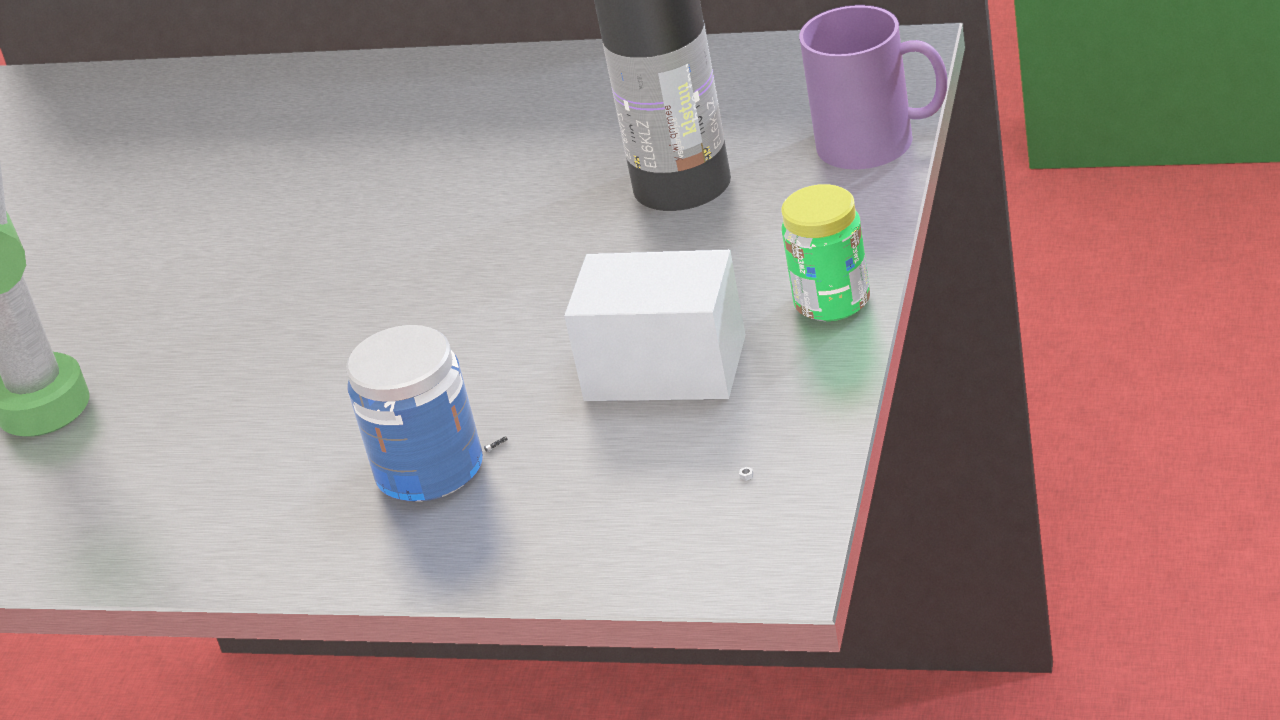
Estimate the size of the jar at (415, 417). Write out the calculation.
Physical span ≈ 13.3 cm
Endpoints: (389, 329), (439, 497)
Apparent span = √((439 - 389)² + (497 - 329)²) = 175 px
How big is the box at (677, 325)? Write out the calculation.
Physical span ≈ 14.3 cm
Endpoints: (567, 329), (742, 323)
Apparent span = √((742 - 567)² + (329 - 323)²) = 175 px
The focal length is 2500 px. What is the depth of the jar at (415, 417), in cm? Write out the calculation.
Depth = focal length · physical span / apparent span = 2500 · 13.3 / 175 = 190.0 cm
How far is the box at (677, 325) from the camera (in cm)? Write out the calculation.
Depth = focal length · physical span / apparent span = 2500 · 14.3 / 175 = 204.3 cm
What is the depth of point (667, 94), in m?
2.12
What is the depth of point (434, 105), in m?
2.41
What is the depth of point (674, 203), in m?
2.18
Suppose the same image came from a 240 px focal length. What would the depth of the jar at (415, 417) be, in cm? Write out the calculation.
Depth = focal length · physical span / apparent span = 240 · 13.3 / 175 = 18.2 cm
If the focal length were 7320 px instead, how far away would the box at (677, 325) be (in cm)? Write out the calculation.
Depth = focal length · physical span / apparent span = 7320 · 14.3 / 175 = 598.1 cm
